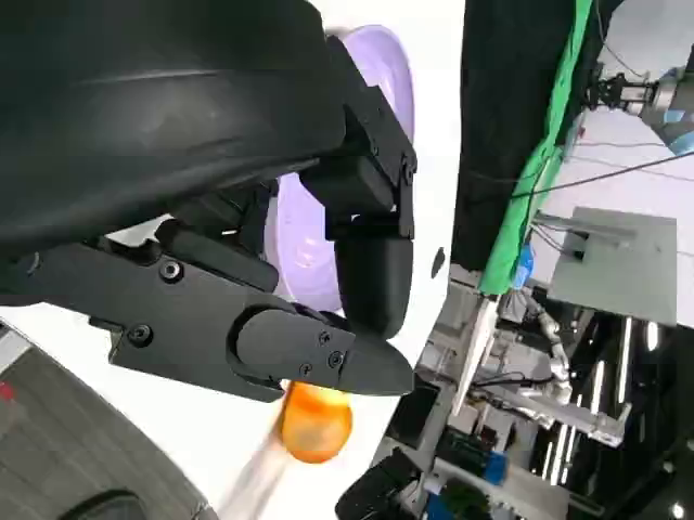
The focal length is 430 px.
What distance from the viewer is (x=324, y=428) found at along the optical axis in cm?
36.4

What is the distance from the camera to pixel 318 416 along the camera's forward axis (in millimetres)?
362

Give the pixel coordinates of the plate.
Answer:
(380,76)
